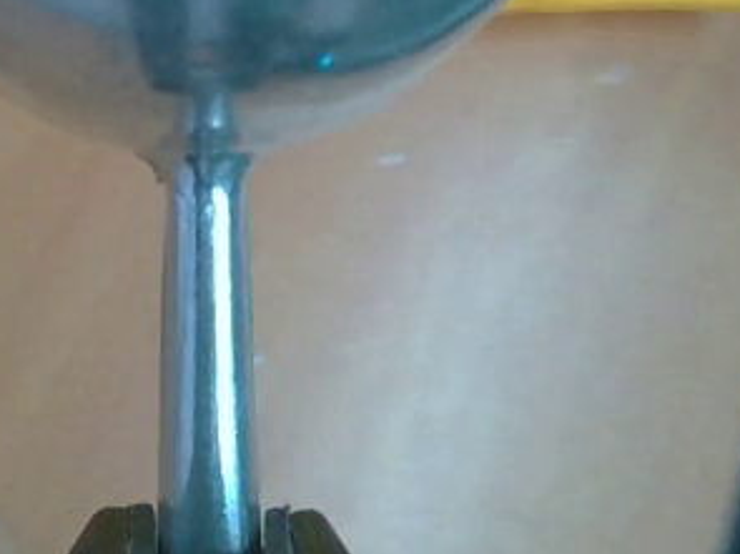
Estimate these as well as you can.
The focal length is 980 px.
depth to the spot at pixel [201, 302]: 0.080 m
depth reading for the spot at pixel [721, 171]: 0.435 m
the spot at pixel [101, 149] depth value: 0.332 m
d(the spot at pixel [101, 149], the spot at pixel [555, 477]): 0.209 m
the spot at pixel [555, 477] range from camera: 0.391 m
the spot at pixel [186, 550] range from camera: 0.082 m
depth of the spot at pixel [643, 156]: 0.421 m
